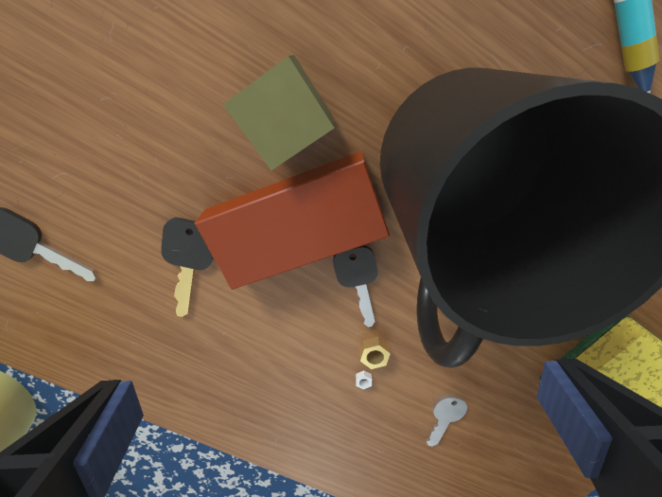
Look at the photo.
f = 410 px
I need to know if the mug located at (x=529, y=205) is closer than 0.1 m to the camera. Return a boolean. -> False
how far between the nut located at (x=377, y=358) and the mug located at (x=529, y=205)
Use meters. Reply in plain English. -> The estimated distance from the mug located at (x=529, y=205) to the nut located at (x=377, y=358) is 0.123 m.
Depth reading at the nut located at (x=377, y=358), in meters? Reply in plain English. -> The z-distance from the camera to the nut located at (x=377, y=358) is 0.254 m.
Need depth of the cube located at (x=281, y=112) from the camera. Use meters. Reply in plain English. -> In this image, the depth of the cube located at (x=281, y=112) is roughly 0.165 m.
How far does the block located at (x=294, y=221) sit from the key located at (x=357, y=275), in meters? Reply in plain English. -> The estimated distance from the block located at (x=294, y=221) to the key located at (x=357, y=275) is 0.053 m.
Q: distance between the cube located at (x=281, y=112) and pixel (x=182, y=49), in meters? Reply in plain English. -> The direct distance between the cube located at (x=281, y=112) and pixel (x=182, y=49) works out to 0.060 m.
